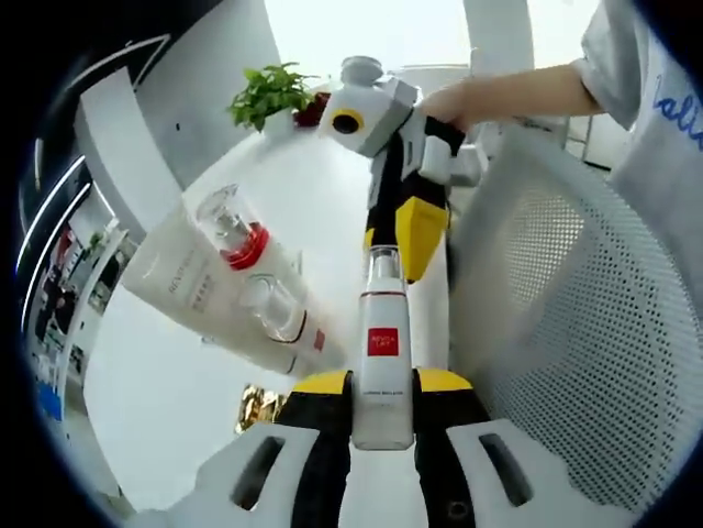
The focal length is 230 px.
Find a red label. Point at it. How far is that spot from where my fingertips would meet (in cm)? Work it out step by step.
Where the fingertips would meet: at (368, 360), depth: about 12.4 cm
Red label: at (381, 338), depth: about 11.2 cm
Forward = object depth - fingertip depth = 11.2 - 12.4 = -1.2 cm
Right of the fingertips: about 0.7 cm
Down from the fingertips: about -1.7 cm
Straight-line distance = sqrt(forward^2 + right^2 + down^2) = sqrt((-1.2)^2 + 0.7^2 + (-1.7)^2) = 2.2 cm
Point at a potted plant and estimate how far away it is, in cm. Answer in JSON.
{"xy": [275, 92], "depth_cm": 62.5}
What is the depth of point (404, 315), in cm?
12.1
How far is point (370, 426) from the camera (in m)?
0.084
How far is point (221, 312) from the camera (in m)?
0.116
